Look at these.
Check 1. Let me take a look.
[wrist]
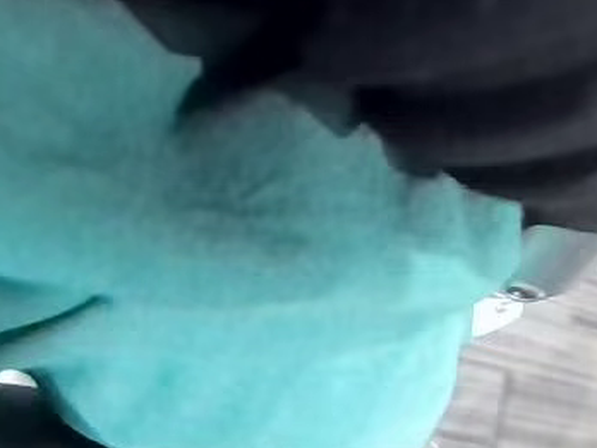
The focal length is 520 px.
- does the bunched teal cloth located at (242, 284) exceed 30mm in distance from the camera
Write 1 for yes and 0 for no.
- 1
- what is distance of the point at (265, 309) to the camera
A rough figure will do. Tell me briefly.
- Roughly 75mm.
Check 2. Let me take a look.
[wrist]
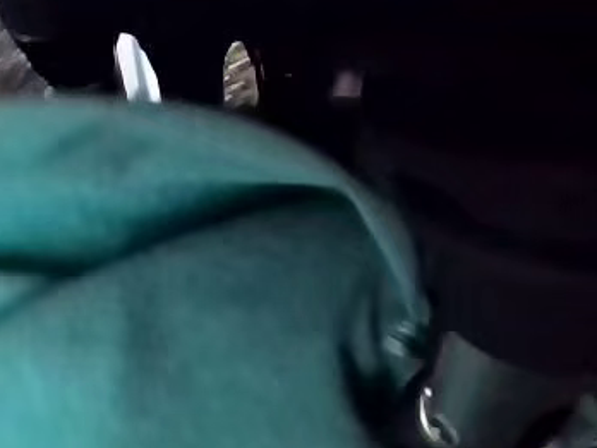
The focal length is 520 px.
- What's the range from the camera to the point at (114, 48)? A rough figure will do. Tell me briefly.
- That's 86mm.
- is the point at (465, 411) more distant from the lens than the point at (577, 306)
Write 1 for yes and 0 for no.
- 1
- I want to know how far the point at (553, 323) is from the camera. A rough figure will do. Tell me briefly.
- Maybe 80mm.
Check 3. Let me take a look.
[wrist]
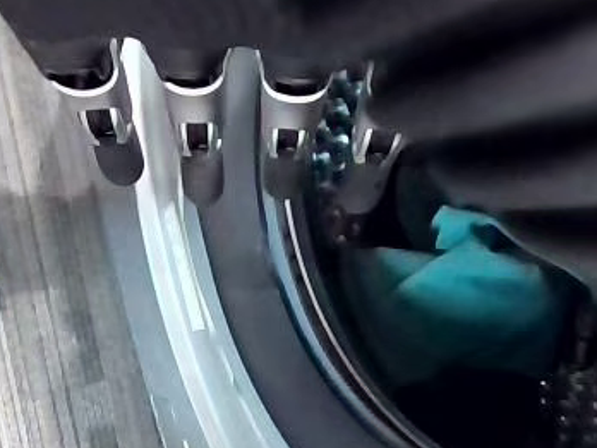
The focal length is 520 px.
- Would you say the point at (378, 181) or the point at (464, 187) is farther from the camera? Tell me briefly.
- The point at (378, 181) is more distant.
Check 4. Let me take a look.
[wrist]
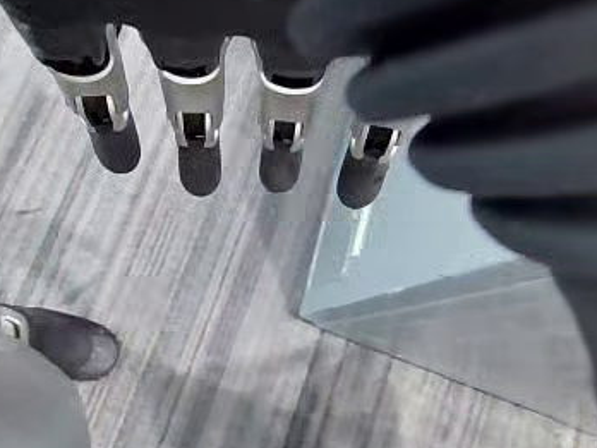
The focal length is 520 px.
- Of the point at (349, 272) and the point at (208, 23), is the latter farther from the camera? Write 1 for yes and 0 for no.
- 0
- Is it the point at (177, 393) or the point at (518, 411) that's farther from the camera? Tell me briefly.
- The point at (518, 411) is further away.
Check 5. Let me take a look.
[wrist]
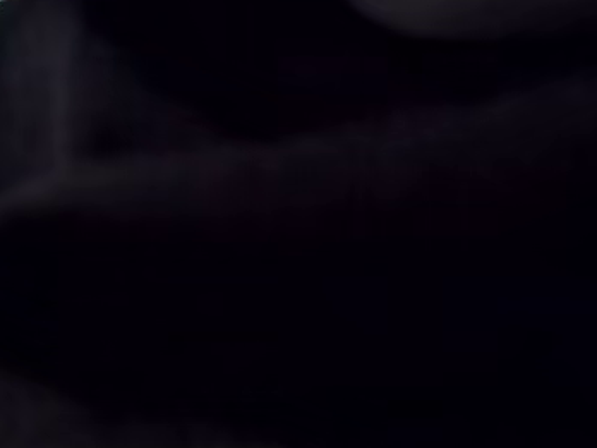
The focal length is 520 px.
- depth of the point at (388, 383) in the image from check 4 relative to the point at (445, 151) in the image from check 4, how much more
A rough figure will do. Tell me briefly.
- 561mm behind.
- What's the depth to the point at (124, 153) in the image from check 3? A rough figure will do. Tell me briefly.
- 163mm, roughly.
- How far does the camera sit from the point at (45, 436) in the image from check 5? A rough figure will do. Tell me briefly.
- The depth is 43mm.
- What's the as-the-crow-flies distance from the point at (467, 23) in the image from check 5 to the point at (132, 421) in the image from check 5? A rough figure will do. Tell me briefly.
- About 59mm.
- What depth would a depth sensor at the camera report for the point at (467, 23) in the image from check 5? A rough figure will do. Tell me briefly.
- It's roughly 66mm from the lens.
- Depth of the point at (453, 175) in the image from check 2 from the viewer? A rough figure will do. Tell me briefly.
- 70mm or so.
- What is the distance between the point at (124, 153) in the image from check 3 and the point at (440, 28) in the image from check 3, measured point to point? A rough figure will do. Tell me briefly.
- Around 125mm, point to point.
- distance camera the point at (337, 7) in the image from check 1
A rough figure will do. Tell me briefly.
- The depth is 63mm.
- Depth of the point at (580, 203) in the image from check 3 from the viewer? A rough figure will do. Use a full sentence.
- The camera is 63mm from the point at (580, 203) in the image from check 3.
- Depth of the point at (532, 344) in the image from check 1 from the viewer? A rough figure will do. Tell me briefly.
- Around 806mm.
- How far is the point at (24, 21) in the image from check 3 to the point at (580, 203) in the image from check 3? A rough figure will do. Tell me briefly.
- About 88mm, straight-line.
